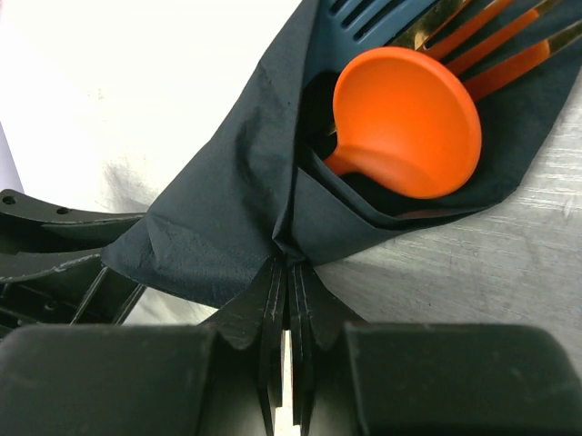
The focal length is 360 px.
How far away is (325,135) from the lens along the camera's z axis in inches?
4.31

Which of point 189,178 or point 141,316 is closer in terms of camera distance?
point 189,178

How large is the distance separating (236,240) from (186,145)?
0.070 m

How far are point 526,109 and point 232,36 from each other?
109mm

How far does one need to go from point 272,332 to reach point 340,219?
0.156ft

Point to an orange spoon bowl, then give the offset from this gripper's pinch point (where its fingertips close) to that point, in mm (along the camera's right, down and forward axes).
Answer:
(409, 127), offset (32, -40, -63)

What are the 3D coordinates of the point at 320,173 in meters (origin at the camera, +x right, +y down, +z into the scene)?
(0.010, -0.014, 0.112)

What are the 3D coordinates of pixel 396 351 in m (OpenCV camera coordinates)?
(0.009, 0.011, 0.030)

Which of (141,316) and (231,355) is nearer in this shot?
(231,355)

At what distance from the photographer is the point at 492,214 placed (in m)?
0.093

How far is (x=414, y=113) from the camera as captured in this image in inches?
3.28

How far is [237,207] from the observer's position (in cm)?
13.7

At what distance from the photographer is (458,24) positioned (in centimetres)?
8.1

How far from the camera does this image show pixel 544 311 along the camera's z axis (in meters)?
0.091

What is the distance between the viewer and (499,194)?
0.088m

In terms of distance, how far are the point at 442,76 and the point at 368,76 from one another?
1.8 cm

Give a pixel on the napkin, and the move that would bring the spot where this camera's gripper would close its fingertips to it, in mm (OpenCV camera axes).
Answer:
(228,209), offset (-21, -22, -9)

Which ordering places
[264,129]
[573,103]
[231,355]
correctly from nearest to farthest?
1. [231,355]
2. [573,103]
3. [264,129]

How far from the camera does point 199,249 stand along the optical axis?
0.531 ft
